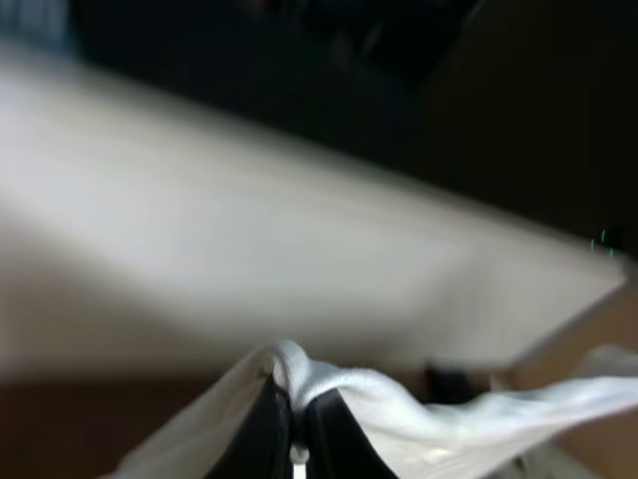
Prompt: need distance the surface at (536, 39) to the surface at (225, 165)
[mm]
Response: 444

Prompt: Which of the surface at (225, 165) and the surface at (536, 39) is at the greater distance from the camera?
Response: surface at (536, 39)

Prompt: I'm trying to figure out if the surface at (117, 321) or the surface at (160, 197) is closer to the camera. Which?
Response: surface at (160, 197)

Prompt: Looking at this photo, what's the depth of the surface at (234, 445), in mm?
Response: 61

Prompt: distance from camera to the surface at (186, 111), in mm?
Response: 405

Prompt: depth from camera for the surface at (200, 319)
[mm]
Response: 559

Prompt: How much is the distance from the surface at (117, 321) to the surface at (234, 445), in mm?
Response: 507

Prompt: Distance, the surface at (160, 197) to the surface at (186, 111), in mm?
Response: 86

